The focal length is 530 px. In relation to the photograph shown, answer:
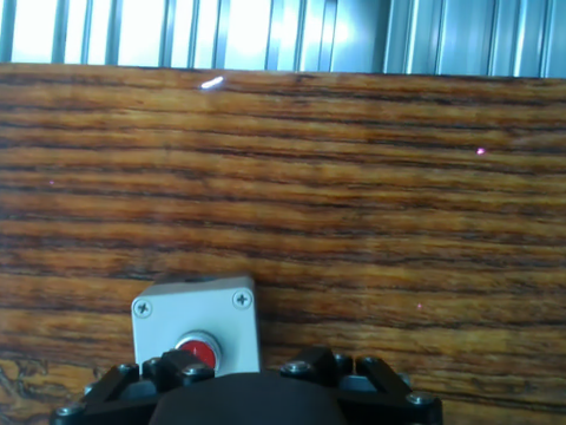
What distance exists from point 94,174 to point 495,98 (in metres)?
0.29

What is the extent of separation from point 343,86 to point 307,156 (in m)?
0.06

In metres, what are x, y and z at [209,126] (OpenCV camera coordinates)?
(-0.054, -0.062, 0.384)

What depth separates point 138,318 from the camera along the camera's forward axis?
30.5 cm

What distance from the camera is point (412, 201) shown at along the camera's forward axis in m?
0.39

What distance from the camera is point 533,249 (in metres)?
0.40

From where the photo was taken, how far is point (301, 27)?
38.8cm

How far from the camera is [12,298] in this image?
0.38 m

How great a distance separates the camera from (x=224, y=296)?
1.011 ft

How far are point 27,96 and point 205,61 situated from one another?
13.2cm

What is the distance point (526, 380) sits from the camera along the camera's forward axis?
1.308 ft

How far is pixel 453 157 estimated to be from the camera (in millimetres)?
391

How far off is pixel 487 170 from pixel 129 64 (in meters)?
0.27

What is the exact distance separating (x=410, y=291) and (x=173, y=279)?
173 mm

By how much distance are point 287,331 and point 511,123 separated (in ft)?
0.72

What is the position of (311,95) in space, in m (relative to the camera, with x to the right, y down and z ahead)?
(0.021, -0.085, 0.387)

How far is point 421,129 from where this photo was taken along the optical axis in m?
0.39

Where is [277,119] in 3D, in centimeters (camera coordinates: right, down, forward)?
(-0.4, -6.7, 38.6)
